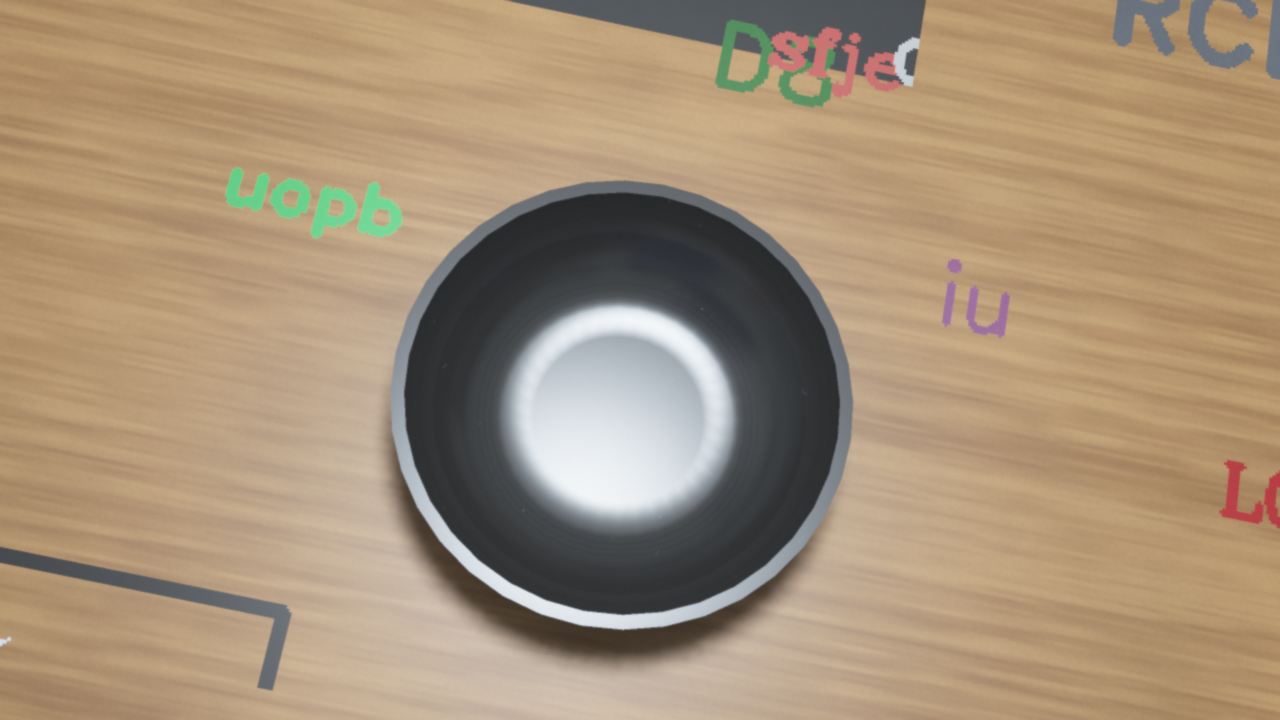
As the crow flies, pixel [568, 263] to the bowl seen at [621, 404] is 36 millimetres.
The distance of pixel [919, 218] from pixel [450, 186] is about 116 millimetres.
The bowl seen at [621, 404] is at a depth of 419 millimetres.
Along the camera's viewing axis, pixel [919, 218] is 442 millimetres out.
